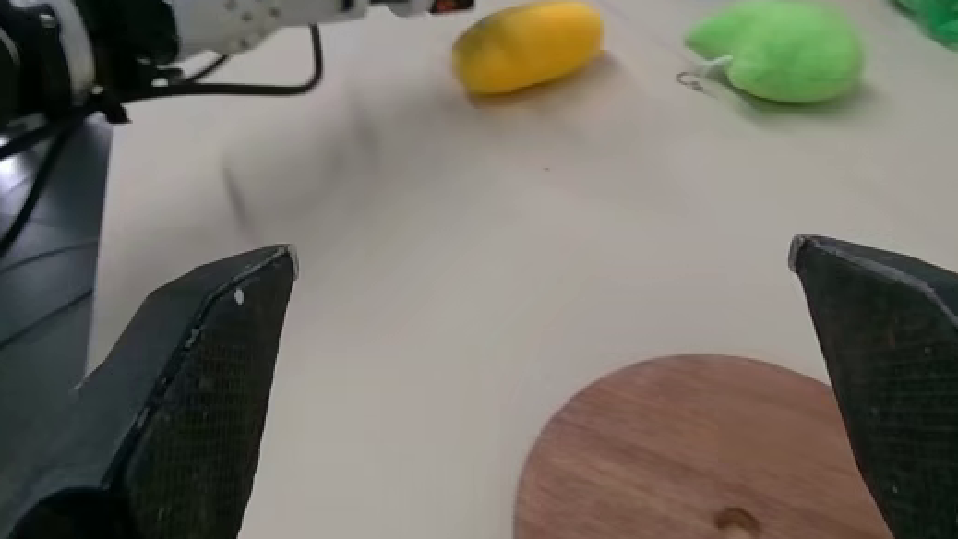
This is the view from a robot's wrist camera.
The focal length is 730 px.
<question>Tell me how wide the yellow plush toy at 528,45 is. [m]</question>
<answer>It measures about 0.054 meters.</answer>
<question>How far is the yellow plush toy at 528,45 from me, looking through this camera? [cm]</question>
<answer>About 47.8 centimeters.</answer>
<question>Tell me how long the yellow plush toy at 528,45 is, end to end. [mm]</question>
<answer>It comes to about 107 millimeters.</answer>
